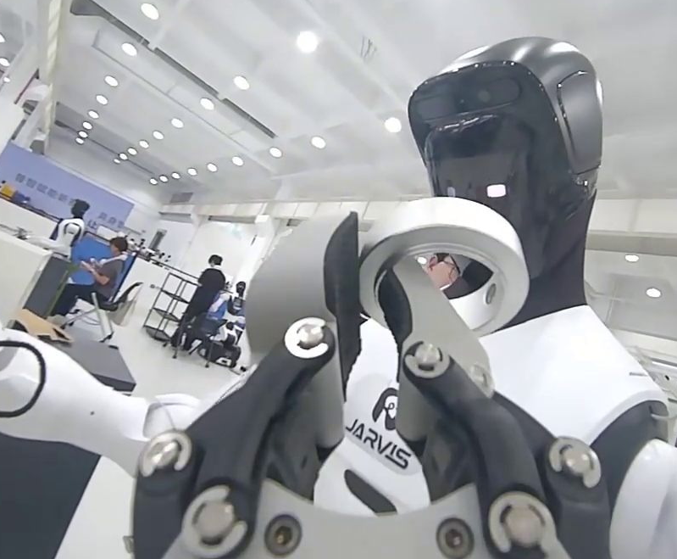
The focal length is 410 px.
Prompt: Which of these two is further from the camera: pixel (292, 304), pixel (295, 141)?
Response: pixel (295, 141)

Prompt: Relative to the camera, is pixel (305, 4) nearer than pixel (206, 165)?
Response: yes

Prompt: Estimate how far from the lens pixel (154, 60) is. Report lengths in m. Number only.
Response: 7.20

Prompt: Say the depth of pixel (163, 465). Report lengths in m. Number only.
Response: 0.07

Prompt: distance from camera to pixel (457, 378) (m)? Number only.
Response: 0.08

